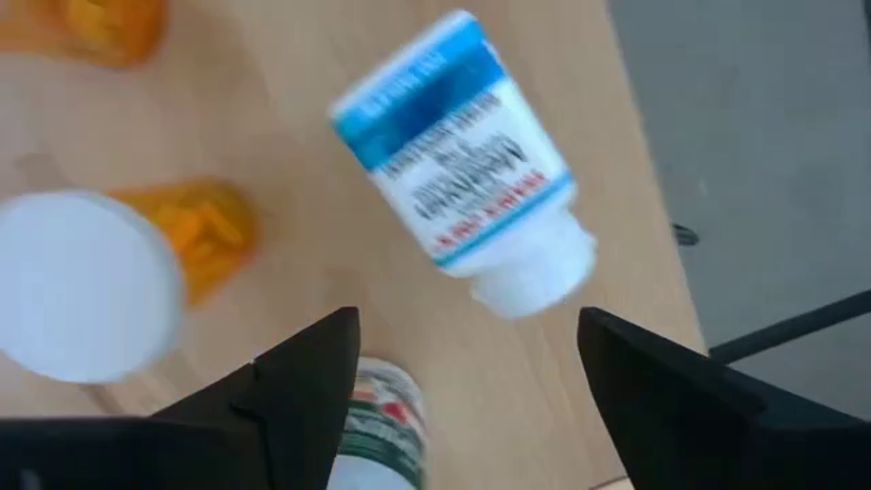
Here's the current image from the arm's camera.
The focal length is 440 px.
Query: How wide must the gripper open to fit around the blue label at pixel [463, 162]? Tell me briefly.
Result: About 4.8cm.
